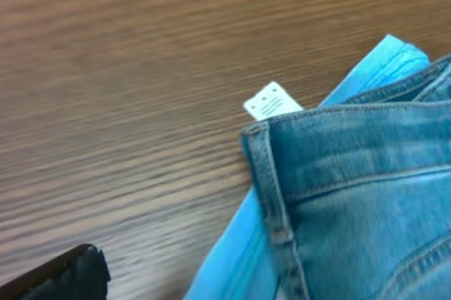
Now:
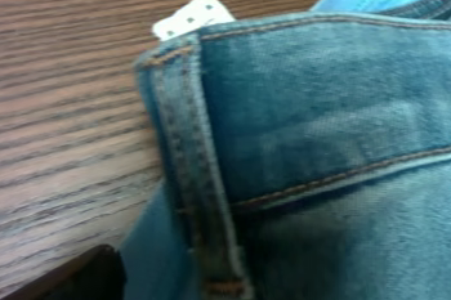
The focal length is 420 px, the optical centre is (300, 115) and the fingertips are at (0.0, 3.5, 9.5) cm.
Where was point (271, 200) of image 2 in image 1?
[300, 195]
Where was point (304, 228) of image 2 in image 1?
[314, 207]
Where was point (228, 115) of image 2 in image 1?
[281, 157]
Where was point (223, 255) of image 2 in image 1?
[280, 219]
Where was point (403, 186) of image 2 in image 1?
[362, 190]
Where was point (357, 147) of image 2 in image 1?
[340, 171]
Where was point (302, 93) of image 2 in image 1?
[315, 146]
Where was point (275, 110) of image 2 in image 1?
[302, 154]
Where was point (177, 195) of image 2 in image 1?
[259, 194]
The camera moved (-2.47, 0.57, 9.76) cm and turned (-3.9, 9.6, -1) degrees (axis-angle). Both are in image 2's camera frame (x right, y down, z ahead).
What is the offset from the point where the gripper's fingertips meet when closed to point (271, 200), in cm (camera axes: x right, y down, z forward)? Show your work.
Same point in image 1: (300, 195)
Lens distortion: small
Corrected for the turn = (300, 195) rotated by (3.9, -9.6, 1) degrees = (228, 166)
Disparity in x = 228 - 271 = -43 px
Pixels from centre = 228 - 300 = -72 px
Depth = (focal length · move right - pixels from centre · move ahead) / disparity = (420 · (-2.47) - (-72) · 9.76) / (-43) = (-1037.4 - (-702.72)) / (-43) = -334.68 / (-43) = 7.8 cm
Right of the camera = (x - centre x) · depth / focal length = (271 - 300) · 7.8 / 420 = -0.5 cm
Down from the camera = (y - centre y) · depth / focal length = (200 - 115) · 7.8 / 420 = 1.6 cm
Offset = (right, down, depth) - fingertips = (-0.5, 1.6, 7.8) - (0.0, 3.5, 9.5) = (-0.5, -1.9, -1.7) cm
Between the fingers? no
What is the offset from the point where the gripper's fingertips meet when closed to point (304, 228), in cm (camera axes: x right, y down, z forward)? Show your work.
Same point in image 1: (314, 207)
Lens distortion: small
Corrected for the turn = (314, 207) rotated by (3.9, -9.6, 1) degrees = (242, 178)
Disparity in x = 242 - 304 = -62 px
Pixels from centre = 242 - 300 = -58 px
Depth = (focal length · move right - pixels from centre · move ahead) / disparity = (420 · (-2.47) - (-58) · 9.76) / (-62) = (-1037.4 - (-566.08)) / (-62) = -471.32 / (-62) = 7.6 cm
Right of the camera = (x - centre x) · depth / focal length = (304 - 300) · 7.6 / 420 = 0.1 cm
Down from the camera = (y - centre y) · depth / focal length = (228 - 115) · 7.6 / 420 = 2.0 cm
Offset = (right, down, depth) - fingertips = (0.1, 2.0, 7.6) - (0.0, 3.5, 9.5) = (0.1, -1.5, -1.9) cm
Between the fingers? no
